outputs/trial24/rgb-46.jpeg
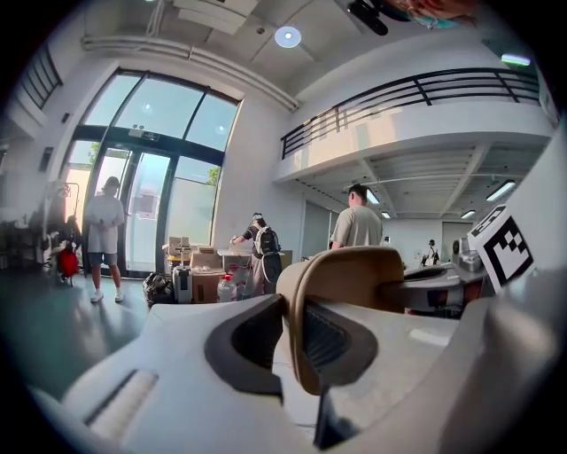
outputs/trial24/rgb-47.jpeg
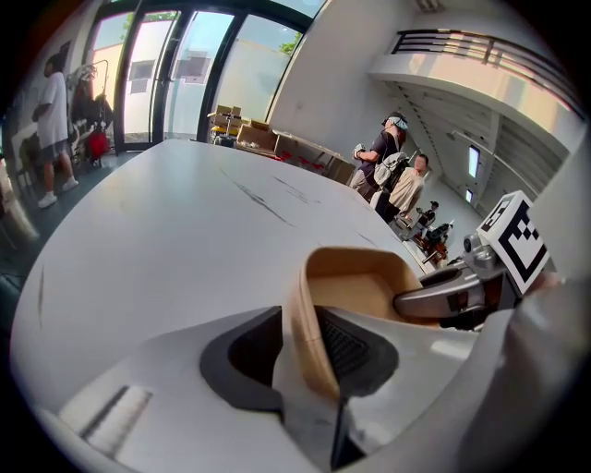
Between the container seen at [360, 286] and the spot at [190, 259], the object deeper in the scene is the container seen at [360, 286].
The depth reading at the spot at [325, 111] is 1.70 meters.
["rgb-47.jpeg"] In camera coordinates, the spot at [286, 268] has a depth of 0.15 meters.
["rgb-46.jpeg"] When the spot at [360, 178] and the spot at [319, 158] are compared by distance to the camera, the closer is the spot at [319, 158].
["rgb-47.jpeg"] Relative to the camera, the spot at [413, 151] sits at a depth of 2.81 meters.
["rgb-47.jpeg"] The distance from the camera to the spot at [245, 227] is 0.17 meters.
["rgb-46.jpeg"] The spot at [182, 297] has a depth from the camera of 1.30 meters.
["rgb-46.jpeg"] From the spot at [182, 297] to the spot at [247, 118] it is 3.62 meters.
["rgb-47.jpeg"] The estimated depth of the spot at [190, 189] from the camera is 0.17 meters.
